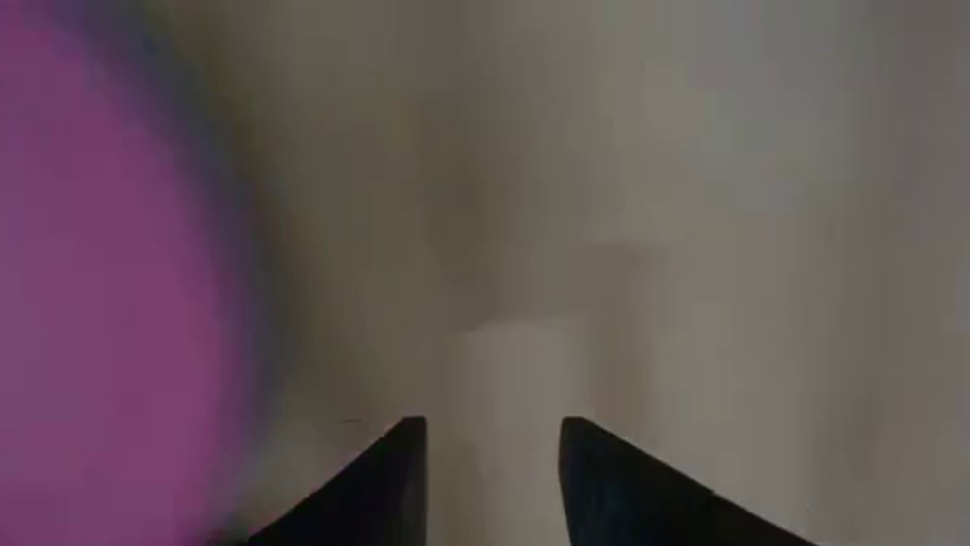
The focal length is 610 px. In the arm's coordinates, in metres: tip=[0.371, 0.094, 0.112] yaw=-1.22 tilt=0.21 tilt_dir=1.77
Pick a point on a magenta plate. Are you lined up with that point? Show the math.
Magenta plate: at (14, 283)
Going straight down, the gripper lands at: (546, 303)
Error right in the picture ~ -0.166 m
Error up in the picture ~ 0.012 m
Picture right, in the arm's axes = (cos(yaw), sin(yaw)) = (cos(-1.22), sin(-1.22)) = (0.344, -0.939)
Picture up, in the arm's axes = (-sin(yaw), cos(yaw)) = (0.939, 0.344)
Move = error right * picture right + error up * picture up = -0.166 * (0.344, -0.939) + 0.012 * (0.939, 0.344) = (-0.046, 0.160) m
New position = tip + move = (0.371, 0.094) + (-0.046, 0.160) = (0.325, 0.254) m
Length of the move = sqrt((-0.046)**2 + 0.160**2) = 0.166 m
Lined up (within 0.02 m)? 0.166 >= 0.02, so no
